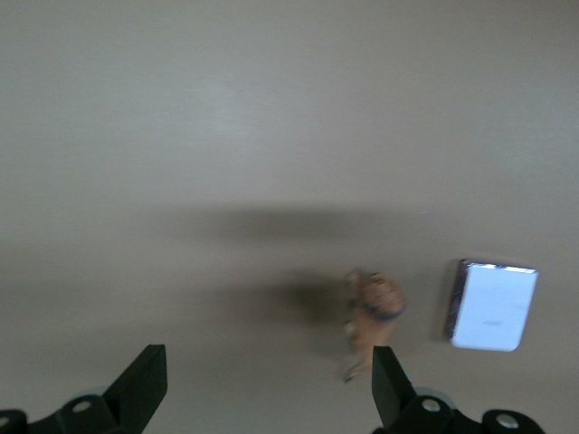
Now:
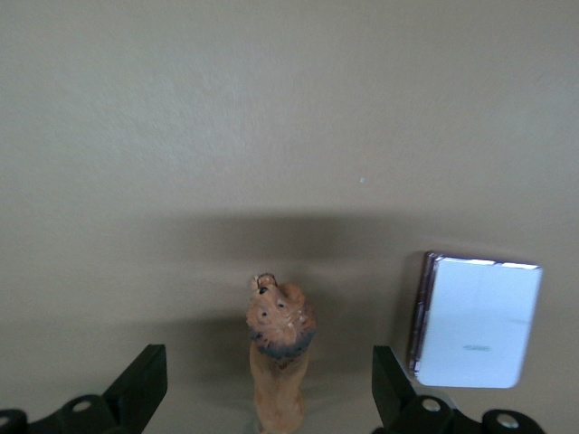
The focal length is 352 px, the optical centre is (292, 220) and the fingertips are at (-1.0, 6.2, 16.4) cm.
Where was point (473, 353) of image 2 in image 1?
[490, 326]
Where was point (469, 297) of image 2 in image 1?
[488, 290]
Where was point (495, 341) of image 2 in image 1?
[505, 319]
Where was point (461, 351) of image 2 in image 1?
[482, 325]
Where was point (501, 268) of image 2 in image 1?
[510, 271]
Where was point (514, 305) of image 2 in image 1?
[518, 296]
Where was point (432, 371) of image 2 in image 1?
[462, 337]
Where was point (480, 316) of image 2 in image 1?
[495, 303]
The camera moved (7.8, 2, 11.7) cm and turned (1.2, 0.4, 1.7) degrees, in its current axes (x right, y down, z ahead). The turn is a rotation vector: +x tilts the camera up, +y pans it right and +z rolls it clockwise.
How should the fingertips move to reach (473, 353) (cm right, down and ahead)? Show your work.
Same point in image 1: (490, 326)
Lens distortion: small
Corrected for the turn = (490, 326) rotated by (-1.2, -0.4, -1.7) degrees = (491, 328)
Disparity in y = 328 - 353 = -25 px
Pixels from centre = 328 - 220 = 108 px
Depth = (focal length * move down - pixels from centre * move ahead) / disparity = (352 * 2 - 108 * 11.7) / (-25) = (704 - 1263.6) / (-25) = -559.6 / (-25) = 22.4 cm
Right of the camera ~ 11.7 cm
Down from the camera ~ 8.5 cm
Offset = (right, down, depth) - fingertips = (11.7, 8.5, 22.4) - (-1.0, 6.2, 16.4) = (12.7, 2.3, 6.0) cm
If I closed now, would that point be between the fingertips? no
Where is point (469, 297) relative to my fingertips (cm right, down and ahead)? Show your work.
Same point in image 1: (488, 290)
Lens distortion: small, but the shift is too small to rely on once the turn is undone
Depth by eye ~ 21.6 cm
Right of the camera ~ 11.0 cm
Down from the camera ~ 4.8 cm
Offset = (right, down, depth) - fingertips = (11.0, 4.8, 21.6) - (-1.0, 6.2, 16.4) = (12.0, -1.4, 5.2) cm
If I closed now, would that point be between the fingertips? no
